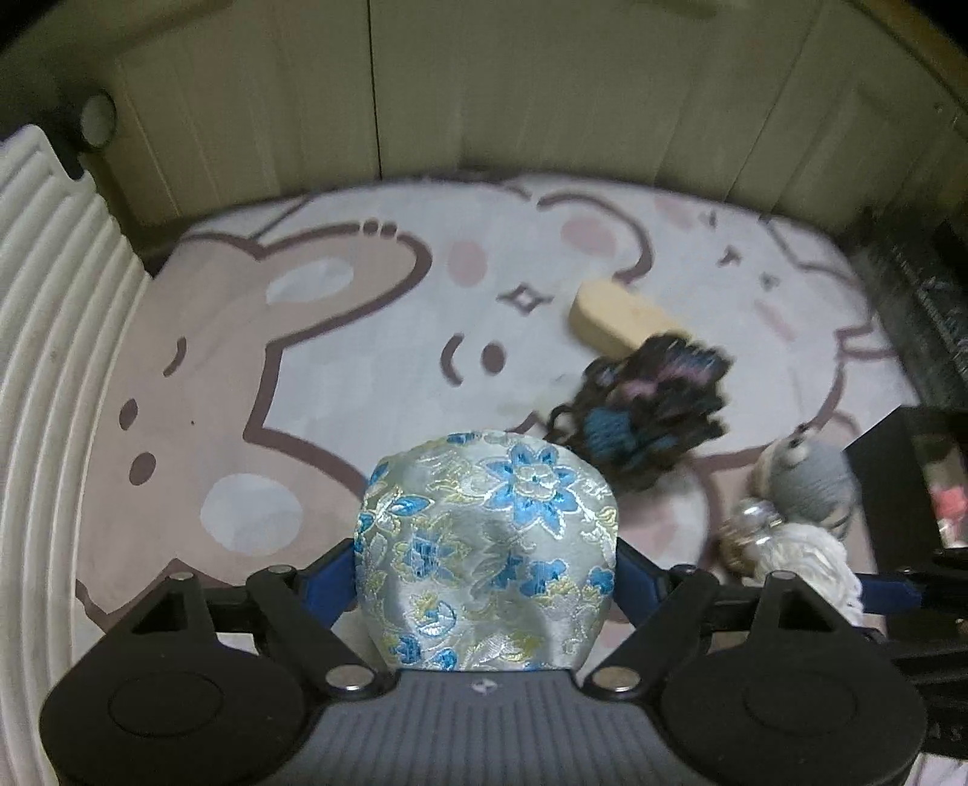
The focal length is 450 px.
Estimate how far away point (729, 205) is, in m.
0.380
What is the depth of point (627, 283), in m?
0.309
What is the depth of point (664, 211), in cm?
34.7
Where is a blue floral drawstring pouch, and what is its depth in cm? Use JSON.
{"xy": [485, 544], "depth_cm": 11.8}
